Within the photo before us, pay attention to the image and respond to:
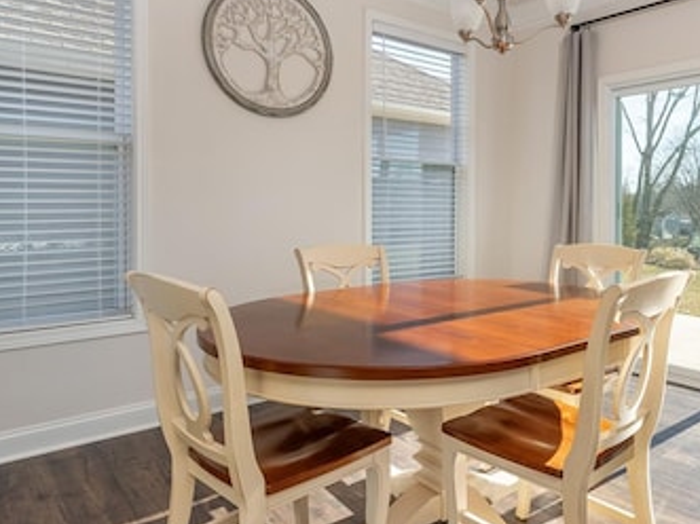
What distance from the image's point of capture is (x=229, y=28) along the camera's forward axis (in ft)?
10.2

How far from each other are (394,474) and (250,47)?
92.2 inches

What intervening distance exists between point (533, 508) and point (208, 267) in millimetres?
2000

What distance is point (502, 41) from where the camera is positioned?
2.14m

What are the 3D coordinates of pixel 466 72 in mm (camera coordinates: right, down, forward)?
(897, -1447, 4122)

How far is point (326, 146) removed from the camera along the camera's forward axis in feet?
11.6

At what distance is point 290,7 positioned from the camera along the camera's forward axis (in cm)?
330

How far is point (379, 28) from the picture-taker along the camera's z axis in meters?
3.68

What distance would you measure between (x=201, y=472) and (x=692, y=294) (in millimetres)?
3192

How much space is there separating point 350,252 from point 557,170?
6.66 ft

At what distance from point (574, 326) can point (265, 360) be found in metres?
0.91

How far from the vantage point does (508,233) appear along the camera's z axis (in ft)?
14.7

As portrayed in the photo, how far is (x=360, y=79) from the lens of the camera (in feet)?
11.8

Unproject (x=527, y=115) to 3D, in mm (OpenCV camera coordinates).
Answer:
(1416, -1168, 4254)

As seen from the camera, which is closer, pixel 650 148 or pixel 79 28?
pixel 79 28

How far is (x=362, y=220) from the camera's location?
3697mm

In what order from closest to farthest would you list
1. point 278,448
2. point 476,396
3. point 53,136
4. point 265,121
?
point 476,396 < point 278,448 < point 53,136 < point 265,121

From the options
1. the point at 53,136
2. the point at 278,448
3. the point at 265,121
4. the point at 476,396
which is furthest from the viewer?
the point at 265,121

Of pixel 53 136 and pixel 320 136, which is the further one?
pixel 320 136

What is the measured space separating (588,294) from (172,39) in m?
2.40

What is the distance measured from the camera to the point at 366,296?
90.9 inches

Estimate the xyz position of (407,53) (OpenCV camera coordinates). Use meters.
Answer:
(0.42, -1.47, 3.85)

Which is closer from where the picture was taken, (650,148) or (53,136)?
(53,136)
